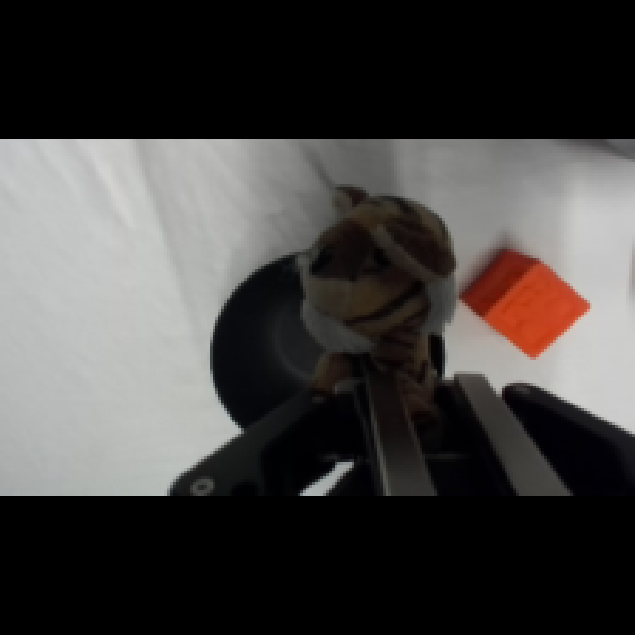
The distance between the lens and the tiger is 117mm.
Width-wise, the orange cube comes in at 68mm.
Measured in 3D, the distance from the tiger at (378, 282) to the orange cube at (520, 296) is 181mm.
